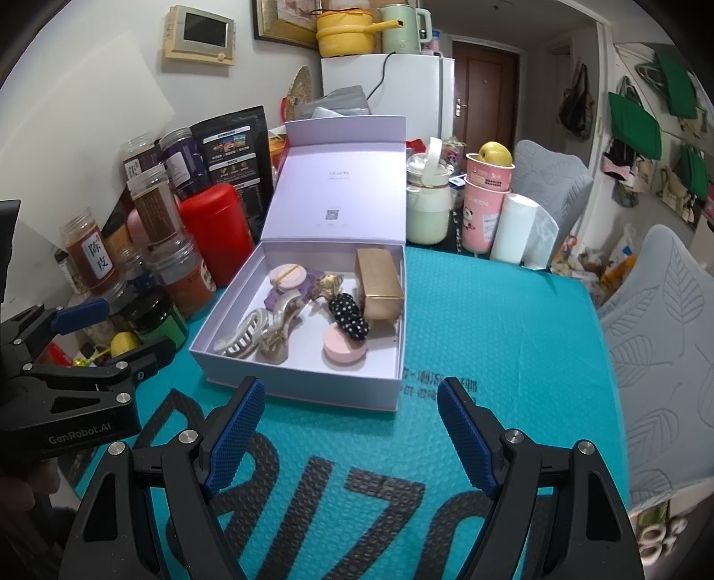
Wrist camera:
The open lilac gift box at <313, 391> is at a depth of 25.6 centimeters.
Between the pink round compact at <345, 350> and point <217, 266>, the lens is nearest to the pink round compact at <345, 350>.
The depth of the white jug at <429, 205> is 42.7 centimeters.
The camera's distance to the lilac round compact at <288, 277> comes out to 38.0 centimeters.
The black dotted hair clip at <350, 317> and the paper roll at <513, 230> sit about 32.3 centimeters from each other.
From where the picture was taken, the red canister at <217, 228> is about 35.9 centimeters away.
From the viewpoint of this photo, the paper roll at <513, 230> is 39.5 centimeters away.
